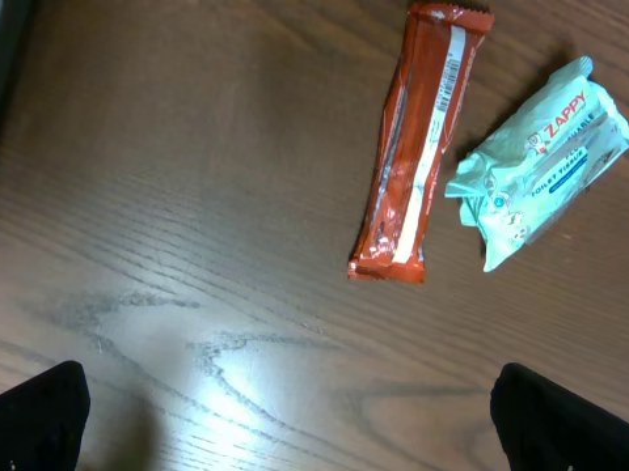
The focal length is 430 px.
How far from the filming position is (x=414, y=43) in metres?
0.259

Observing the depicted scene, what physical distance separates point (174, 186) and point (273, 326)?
116 millimetres

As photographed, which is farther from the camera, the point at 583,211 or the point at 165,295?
the point at 583,211

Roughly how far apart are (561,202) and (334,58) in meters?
0.166

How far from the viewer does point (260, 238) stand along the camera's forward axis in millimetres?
284

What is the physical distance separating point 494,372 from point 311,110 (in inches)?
9.28

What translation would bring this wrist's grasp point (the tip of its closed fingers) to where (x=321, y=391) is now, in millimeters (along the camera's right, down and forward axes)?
(11, 80, 216)

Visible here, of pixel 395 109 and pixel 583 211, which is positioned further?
pixel 583 211

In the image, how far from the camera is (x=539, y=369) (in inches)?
13.08

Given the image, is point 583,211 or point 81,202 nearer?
point 81,202

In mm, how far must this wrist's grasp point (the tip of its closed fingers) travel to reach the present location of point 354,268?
191

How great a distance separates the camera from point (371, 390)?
31.6 cm

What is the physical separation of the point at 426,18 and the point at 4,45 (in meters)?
0.240

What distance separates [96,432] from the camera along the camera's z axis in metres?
0.293

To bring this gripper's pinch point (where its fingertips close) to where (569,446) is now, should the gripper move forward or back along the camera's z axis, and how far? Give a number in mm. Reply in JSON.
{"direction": "back", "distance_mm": 22}

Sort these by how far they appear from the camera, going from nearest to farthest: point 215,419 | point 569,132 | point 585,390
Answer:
point 569,132 < point 215,419 < point 585,390

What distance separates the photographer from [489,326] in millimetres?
320

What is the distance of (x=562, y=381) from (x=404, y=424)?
0.128 m

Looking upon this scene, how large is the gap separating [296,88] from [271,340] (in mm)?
171

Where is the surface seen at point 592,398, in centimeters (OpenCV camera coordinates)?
(21.7, 12.8, 34.4)

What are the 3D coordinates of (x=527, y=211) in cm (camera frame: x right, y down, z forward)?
(13.1, -1.5, 26.9)

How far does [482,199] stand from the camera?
272mm

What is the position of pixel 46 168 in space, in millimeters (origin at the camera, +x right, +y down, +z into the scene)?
(-169, -43, 257)

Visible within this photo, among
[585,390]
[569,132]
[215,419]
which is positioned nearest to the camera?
[569,132]

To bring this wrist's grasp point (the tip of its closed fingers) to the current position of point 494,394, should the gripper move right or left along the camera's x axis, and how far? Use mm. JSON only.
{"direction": "right", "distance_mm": 47}

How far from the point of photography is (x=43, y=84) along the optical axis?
0.248m

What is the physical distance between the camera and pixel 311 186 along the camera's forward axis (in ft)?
0.926
